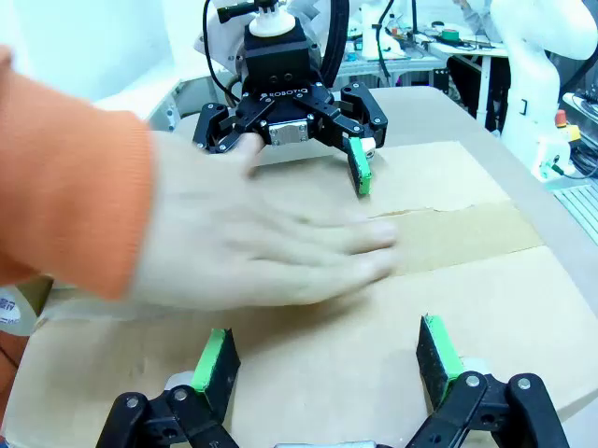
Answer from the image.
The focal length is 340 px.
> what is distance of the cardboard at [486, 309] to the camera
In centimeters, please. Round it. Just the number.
14
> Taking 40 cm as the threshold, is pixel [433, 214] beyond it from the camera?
no
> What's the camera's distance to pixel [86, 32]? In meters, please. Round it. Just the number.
1.39
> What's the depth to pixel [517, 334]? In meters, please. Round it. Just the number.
0.13
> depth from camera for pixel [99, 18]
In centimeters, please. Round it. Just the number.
148
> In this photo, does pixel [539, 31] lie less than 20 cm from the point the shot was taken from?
no
